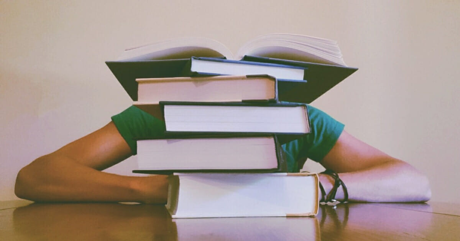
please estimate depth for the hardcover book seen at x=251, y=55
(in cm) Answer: Around 60.0 cm
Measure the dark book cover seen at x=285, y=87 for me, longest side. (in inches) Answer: Around 13.1 in
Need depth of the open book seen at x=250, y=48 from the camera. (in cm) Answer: Around 59.8 cm
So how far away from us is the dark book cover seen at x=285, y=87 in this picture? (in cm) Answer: Around 62.0 cm
